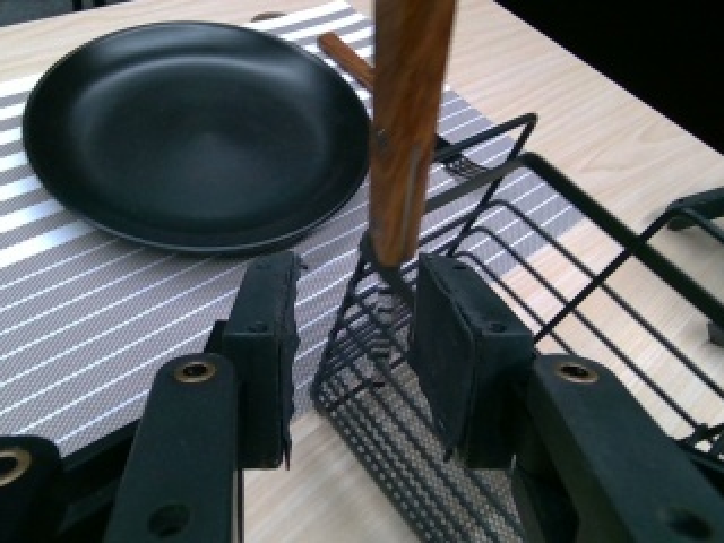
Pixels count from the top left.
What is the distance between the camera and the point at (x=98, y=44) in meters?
about 0.313 meters
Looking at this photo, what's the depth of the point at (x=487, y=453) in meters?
about 0.082 meters
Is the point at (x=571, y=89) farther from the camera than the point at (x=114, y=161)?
yes
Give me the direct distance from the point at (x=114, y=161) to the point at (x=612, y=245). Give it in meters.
about 0.334 meters
